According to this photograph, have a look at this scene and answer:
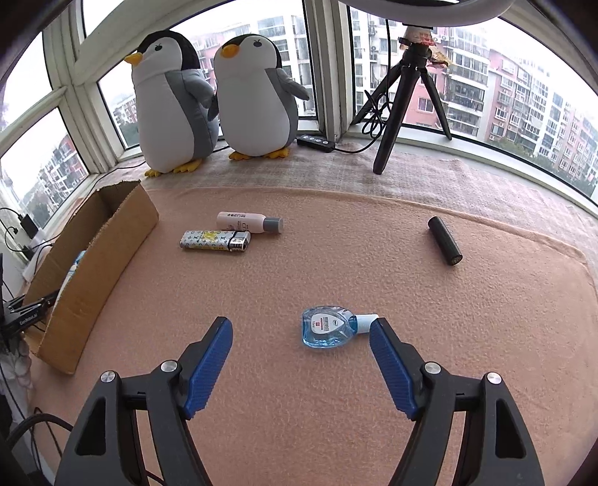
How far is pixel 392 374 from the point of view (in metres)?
0.078

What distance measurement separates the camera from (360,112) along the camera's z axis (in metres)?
0.319

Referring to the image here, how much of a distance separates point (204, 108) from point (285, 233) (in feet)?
0.979

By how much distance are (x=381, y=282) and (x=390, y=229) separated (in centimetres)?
6.5

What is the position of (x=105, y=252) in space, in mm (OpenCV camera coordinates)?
(-222, -8, 193)

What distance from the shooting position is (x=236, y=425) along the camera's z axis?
0.128m

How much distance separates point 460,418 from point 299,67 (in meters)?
0.504

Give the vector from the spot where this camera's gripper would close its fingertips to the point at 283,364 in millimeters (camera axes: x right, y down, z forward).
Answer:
(-14, 39, 25)

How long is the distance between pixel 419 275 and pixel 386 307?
46mm

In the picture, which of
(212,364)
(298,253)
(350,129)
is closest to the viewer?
(212,364)

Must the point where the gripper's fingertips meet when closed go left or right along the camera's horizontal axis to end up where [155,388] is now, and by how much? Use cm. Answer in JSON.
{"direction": "left", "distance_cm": 5.0}

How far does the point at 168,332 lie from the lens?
0.177 metres

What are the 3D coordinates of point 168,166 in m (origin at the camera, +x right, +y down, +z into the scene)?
(-0.250, -0.176, 0.361)

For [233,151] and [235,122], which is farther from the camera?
[233,151]

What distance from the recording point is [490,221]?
8.36 inches

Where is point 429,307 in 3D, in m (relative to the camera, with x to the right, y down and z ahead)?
(0.106, 0.039, 0.166)

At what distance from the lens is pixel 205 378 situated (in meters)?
0.074

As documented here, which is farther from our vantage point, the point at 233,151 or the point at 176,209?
the point at 233,151

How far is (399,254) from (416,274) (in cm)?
2.6

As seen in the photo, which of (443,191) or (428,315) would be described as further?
(443,191)

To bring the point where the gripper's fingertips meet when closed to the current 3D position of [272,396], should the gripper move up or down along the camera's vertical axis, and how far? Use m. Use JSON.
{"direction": "down", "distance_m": 0.059}

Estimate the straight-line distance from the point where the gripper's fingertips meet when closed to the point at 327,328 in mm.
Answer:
30

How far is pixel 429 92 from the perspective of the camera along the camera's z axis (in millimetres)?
231

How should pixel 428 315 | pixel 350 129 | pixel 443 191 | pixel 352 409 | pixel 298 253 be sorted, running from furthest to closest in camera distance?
1. pixel 350 129
2. pixel 443 191
3. pixel 298 253
4. pixel 428 315
5. pixel 352 409

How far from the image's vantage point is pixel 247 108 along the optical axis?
0.276 meters

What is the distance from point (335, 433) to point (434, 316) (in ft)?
0.384

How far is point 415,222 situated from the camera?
0.731 feet
